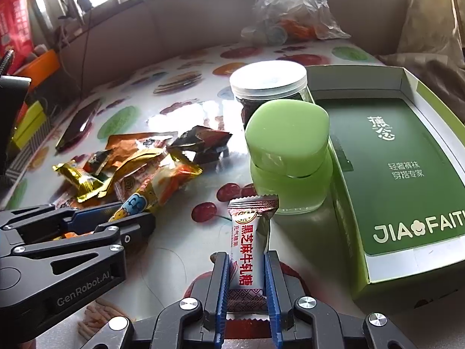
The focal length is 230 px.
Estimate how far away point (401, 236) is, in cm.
13.0
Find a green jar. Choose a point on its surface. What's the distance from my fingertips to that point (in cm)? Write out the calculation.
Where the fingertips would meet: at (245, 262), depth ≈ 12.9 cm
Green jar: at (288, 156), depth ≈ 11.7 cm
Ahead = object depth - fingertip depth = 11.7 - 12.9 = -1.2 cm
Right of the fingertips ≈ 2.2 cm
Down from the fingertips ≈ -5.8 cm
Distance = sqrt(ahead^2 + right^2 + down^2) = sqrt((-1.2)^2 + 2.2^2 + (-5.8)^2) = 6.3 cm
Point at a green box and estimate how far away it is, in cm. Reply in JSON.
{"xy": [433, 175], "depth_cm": 15.0}
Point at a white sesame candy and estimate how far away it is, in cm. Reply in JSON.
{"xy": [246, 246], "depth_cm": 12.0}
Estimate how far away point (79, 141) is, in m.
0.33
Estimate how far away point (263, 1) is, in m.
0.36
